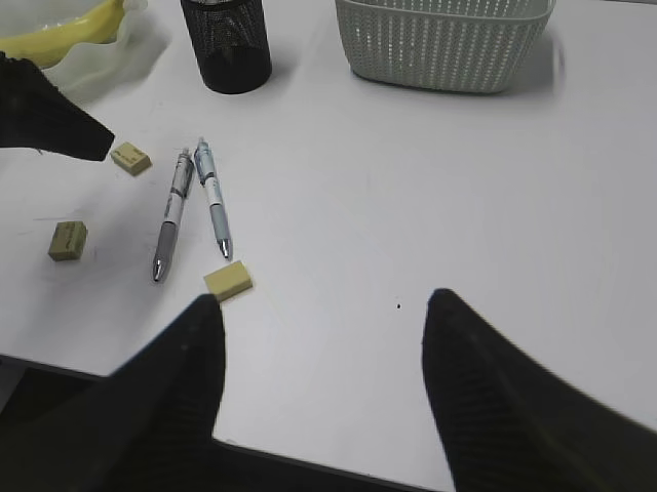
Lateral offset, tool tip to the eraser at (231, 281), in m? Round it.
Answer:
0.06m to the left
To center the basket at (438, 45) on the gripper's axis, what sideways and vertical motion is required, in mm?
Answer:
108mm to the right; 35mm up
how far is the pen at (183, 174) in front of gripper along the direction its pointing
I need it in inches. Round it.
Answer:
13in
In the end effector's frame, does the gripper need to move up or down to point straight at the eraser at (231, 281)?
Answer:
down
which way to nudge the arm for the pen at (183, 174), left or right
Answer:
left
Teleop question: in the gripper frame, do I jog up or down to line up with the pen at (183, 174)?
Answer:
down
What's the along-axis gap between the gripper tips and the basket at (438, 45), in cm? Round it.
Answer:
37cm
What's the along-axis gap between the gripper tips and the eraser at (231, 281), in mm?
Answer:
216mm
